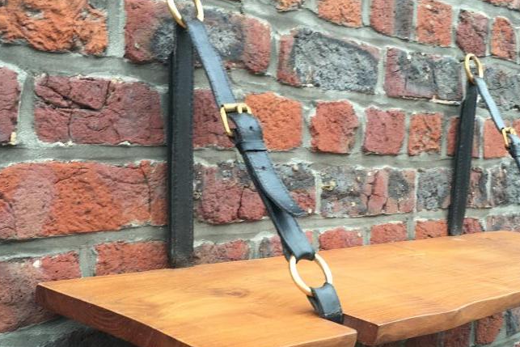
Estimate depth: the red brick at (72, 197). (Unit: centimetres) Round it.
About 92 cm.
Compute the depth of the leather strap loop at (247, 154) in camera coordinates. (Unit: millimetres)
Close to 901 mm.
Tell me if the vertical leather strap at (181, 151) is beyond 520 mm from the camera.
yep
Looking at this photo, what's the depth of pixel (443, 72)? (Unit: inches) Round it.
It's roughly 53 in from the lens.
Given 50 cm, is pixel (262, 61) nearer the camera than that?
nope
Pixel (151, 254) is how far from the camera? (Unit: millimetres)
Its depth is about 995 mm.
